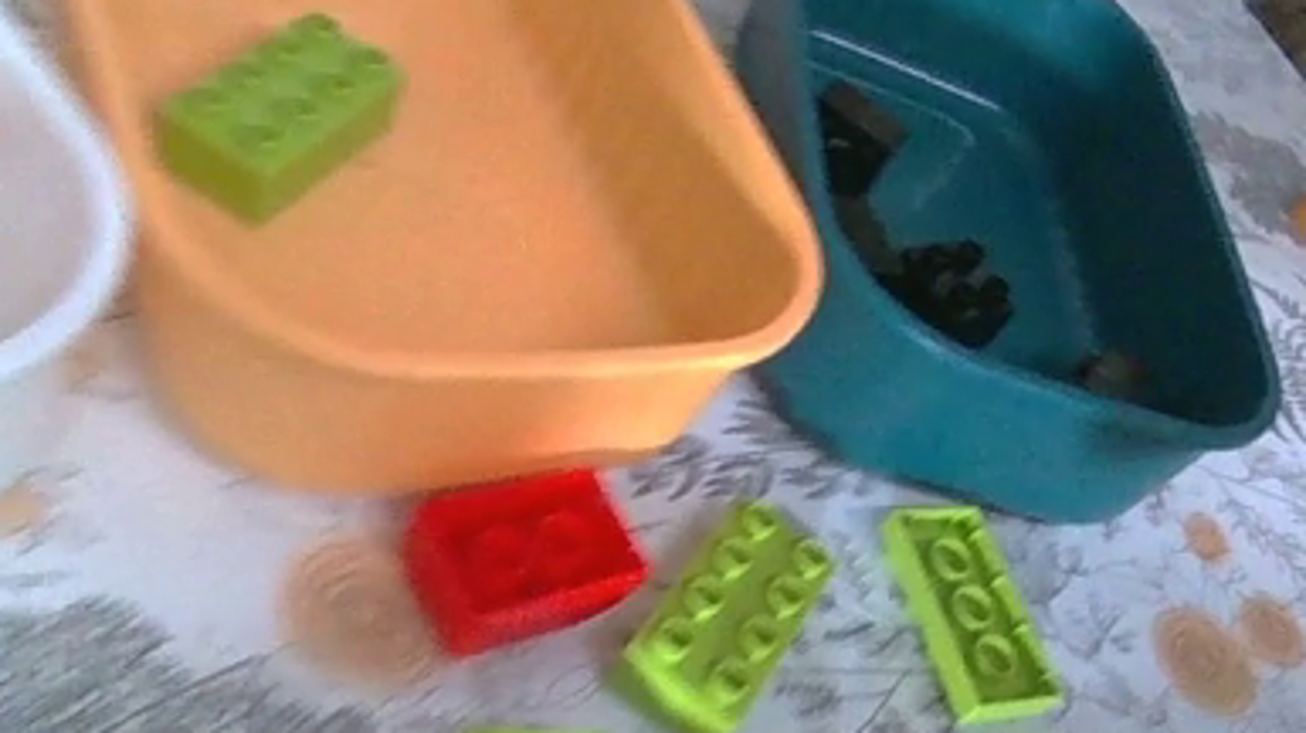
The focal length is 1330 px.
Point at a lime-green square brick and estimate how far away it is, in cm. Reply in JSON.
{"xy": [303, 100], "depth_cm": 34.2}
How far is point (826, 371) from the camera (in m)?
0.362
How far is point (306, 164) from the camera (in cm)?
34.7
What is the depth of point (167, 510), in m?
0.292
